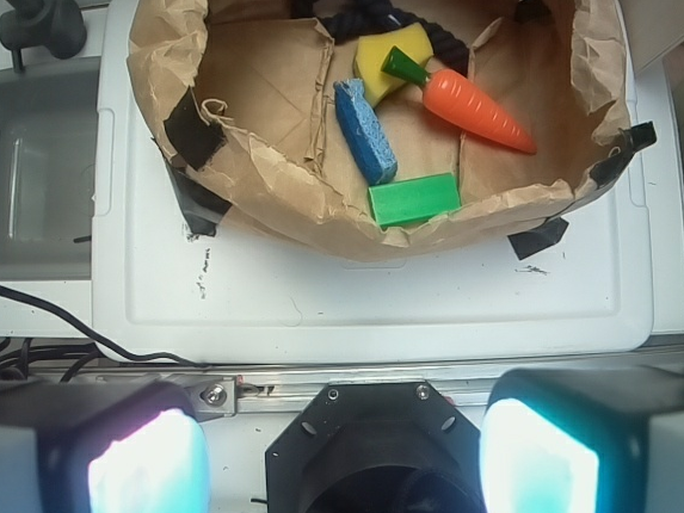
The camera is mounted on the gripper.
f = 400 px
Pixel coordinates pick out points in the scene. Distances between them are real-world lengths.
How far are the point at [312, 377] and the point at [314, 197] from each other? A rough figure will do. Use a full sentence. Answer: The distance of the point at [312, 377] from the point at [314, 197] is about 16cm.
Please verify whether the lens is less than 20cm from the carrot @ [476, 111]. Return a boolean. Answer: False
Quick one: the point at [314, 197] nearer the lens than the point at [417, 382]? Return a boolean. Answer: True
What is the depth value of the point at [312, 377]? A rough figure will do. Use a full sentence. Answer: From where the picture was taken, the point at [312, 377] is about 27cm away.
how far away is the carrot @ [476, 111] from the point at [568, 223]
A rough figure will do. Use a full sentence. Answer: Measured in 3D, the distance from the point at [568, 223] to the carrot @ [476, 111] is 10cm.
